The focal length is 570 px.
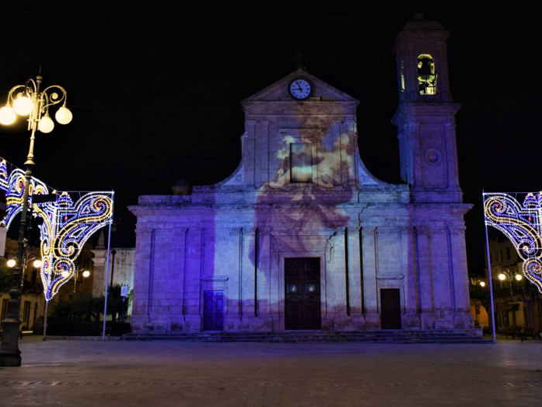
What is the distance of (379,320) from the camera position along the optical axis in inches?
1152

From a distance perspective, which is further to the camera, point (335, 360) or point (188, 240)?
point (188, 240)

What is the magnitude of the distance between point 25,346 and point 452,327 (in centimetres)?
1993

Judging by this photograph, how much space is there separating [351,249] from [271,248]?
14.1 feet

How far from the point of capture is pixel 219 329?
2993 centimetres

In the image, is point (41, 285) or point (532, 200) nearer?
point (532, 200)

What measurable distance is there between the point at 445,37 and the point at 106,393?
2892cm

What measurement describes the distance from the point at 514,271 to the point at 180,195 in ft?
113

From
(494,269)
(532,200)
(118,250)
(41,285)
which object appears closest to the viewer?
(532,200)

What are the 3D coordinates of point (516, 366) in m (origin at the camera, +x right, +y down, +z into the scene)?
(5.93, 3.92, 13.41)

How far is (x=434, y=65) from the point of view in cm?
3188

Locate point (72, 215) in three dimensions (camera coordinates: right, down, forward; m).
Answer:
(-9.81, 0.58, 28.75)

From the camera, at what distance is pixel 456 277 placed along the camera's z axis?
2958 cm

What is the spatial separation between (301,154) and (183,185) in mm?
7593

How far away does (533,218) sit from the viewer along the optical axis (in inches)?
1069

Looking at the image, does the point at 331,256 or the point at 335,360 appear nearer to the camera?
the point at 335,360

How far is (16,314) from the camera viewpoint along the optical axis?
14.2 metres

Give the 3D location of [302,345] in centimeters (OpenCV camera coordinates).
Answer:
(134, 612, 2439)

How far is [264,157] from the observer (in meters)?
31.7

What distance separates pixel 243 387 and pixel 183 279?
20934mm

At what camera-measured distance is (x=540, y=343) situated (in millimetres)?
24522

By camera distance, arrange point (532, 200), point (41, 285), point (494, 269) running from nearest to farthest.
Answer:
point (532, 200), point (41, 285), point (494, 269)

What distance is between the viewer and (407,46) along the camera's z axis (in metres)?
31.9
